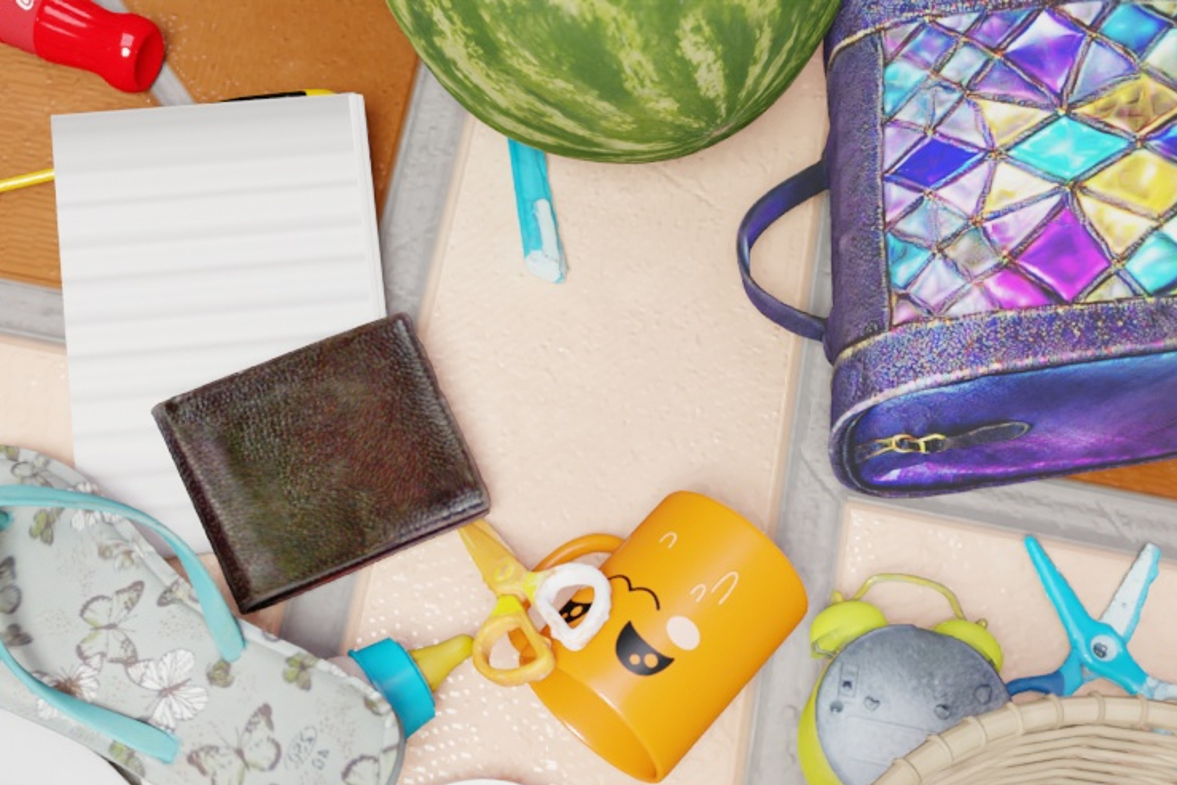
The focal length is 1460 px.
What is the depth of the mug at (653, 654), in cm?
61.5
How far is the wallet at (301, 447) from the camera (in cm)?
63.3
